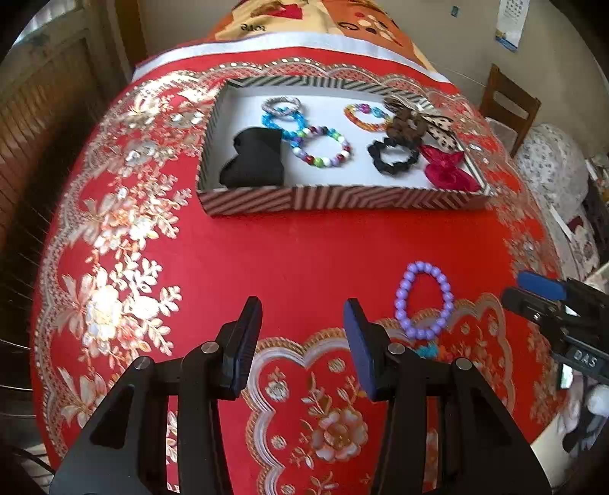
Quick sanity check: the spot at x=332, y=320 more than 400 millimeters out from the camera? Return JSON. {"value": false}
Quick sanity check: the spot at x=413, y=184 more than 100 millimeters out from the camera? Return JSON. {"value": true}
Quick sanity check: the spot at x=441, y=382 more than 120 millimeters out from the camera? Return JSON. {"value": false}
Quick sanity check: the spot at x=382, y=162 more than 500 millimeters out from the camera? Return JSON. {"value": false}
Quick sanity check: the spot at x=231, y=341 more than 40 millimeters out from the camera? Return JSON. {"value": true}
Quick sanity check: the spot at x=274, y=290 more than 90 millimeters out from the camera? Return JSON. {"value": true}
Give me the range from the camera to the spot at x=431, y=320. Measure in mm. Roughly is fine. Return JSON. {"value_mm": 182}
